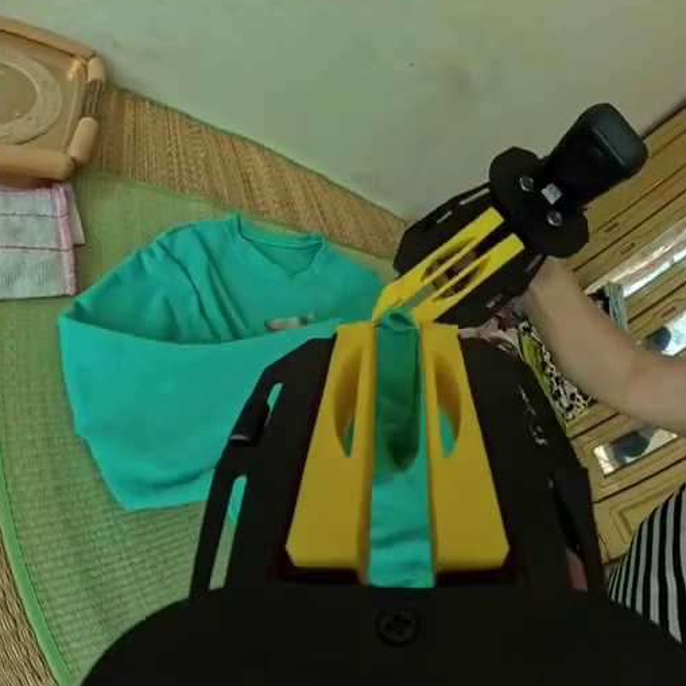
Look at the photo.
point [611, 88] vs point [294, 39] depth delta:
431 mm
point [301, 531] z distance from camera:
68 mm
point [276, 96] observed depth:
846 mm
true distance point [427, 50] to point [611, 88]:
1005 mm
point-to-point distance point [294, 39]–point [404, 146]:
570 mm
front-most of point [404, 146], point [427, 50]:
point [427, 50]
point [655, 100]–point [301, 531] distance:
2382 mm
